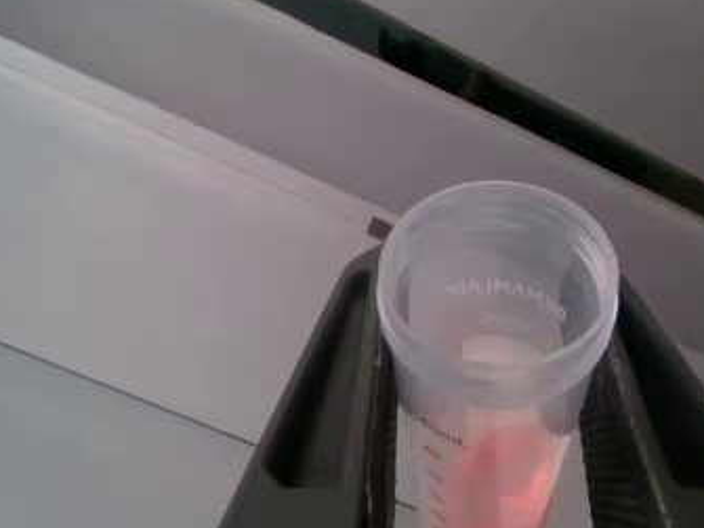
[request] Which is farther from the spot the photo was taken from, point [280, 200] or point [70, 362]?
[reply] point [70, 362]
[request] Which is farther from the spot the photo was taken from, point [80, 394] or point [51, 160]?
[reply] point [80, 394]
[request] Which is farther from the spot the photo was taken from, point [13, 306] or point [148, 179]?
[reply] point [13, 306]
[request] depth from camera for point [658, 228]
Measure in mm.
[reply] about 1003 millimeters
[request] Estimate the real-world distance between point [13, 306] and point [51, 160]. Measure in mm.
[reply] about 255 millimeters
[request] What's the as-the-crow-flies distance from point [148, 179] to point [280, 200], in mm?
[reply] about 155 millimeters
